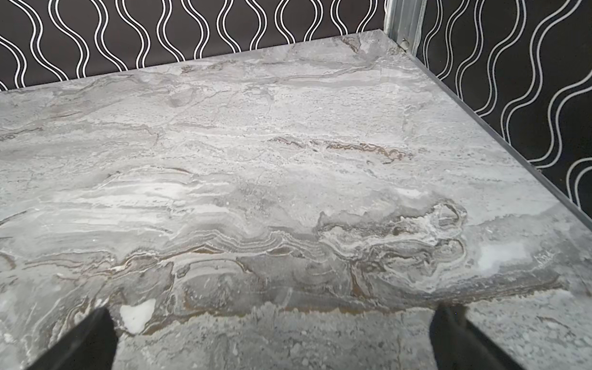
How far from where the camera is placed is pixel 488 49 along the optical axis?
1.129ft

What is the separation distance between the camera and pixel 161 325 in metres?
0.194

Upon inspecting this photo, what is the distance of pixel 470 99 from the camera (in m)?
0.390

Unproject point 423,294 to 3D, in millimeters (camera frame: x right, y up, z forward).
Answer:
(74, -58, 204)

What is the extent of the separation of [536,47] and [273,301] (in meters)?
0.303

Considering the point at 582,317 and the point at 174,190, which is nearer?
the point at 582,317

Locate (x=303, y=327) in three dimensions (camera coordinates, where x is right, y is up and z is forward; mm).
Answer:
(3, -73, 193)

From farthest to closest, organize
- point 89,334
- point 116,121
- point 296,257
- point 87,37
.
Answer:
point 87,37, point 116,121, point 296,257, point 89,334

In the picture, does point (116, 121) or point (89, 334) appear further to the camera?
point (116, 121)

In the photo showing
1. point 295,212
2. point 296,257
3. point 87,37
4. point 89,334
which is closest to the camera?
point 89,334

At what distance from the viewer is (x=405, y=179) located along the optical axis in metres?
0.262

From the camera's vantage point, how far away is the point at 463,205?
0.245m

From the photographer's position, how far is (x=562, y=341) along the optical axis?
0.188m

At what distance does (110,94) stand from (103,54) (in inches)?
3.77

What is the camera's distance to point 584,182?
0.926ft

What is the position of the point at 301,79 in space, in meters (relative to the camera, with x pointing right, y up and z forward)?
(0.005, 0.116, 0.363)

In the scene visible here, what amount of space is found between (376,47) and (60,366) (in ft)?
1.373

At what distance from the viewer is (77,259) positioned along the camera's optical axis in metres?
0.221

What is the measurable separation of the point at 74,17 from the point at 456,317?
0.487 meters

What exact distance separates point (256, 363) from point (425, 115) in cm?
24.6

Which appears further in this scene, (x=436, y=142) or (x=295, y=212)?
(x=436, y=142)

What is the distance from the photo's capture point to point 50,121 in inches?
12.74

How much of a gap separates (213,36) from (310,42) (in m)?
0.137
